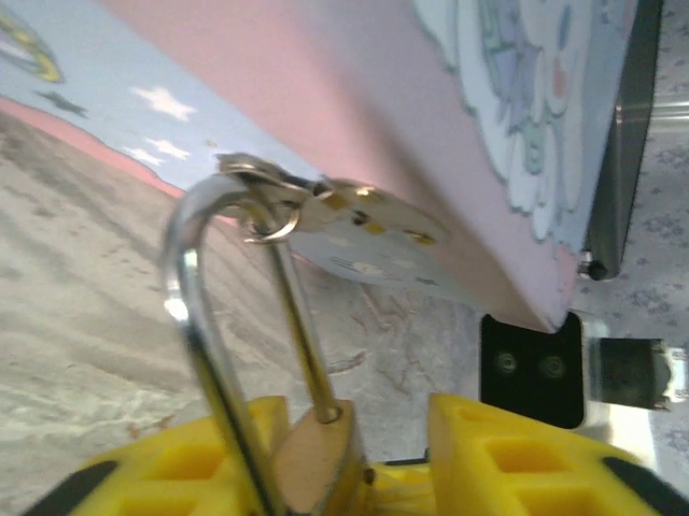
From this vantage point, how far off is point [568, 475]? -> Around 6 centimeters
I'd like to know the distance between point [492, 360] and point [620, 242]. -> Around 24 centimeters
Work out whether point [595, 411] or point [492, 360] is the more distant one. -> Point [492, 360]
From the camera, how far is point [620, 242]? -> Around 33 centimeters
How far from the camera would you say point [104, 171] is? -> Around 9 centimeters
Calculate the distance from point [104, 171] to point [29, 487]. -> Around 7 centimeters
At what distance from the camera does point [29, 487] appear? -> Around 8 centimeters
